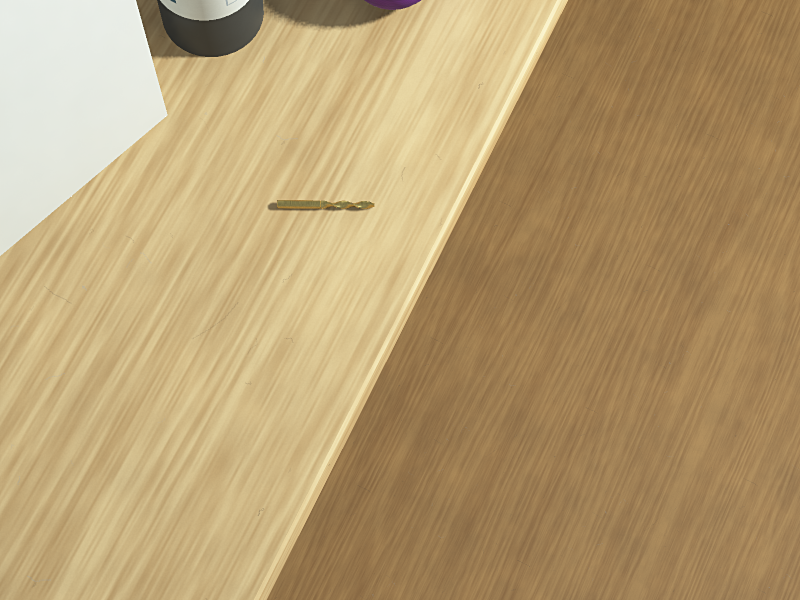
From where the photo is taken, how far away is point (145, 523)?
29.63 inches

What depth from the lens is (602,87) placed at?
5.928ft

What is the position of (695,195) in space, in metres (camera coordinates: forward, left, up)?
(1.757, -0.355, 0.126)

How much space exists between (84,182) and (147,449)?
15.9cm

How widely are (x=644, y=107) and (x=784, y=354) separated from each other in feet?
1.149

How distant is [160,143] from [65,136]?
2.96 inches

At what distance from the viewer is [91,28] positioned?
0.712 meters

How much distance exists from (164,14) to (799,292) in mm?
1080

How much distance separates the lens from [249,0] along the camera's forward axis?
0.820 m

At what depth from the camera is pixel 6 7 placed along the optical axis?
0.648m

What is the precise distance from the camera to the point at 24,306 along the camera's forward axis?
31.26 inches

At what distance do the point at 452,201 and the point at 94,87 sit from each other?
0.675 feet

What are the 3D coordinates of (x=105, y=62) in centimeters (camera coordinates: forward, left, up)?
(74.5, 15.0, 12.1)

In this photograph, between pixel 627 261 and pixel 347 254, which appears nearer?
pixel 347 254

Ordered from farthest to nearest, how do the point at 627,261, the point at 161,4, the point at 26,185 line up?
the point at 627,261 → the point at 161,4 → the point at 26,185

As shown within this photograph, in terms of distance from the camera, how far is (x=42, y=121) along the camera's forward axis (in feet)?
2.424

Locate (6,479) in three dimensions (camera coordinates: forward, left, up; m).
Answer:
(0.760, 0.204, -0.093)

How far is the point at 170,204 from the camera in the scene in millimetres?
817

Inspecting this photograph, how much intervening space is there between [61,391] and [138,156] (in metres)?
0.143

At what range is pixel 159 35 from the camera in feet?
2.807

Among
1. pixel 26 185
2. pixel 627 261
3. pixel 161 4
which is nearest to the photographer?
pixel 26 185

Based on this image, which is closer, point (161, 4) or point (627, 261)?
point (161, 4)
